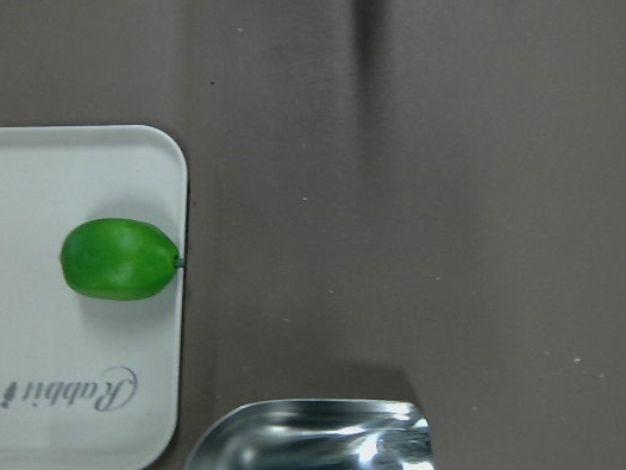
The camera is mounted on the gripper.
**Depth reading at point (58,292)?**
Somewhere near 0.370 m.

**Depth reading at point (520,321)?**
Somewhere near 0.347 m.

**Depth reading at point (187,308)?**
Somewhere near 0.364 m.

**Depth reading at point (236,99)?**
Somewhere near 0.380 m.

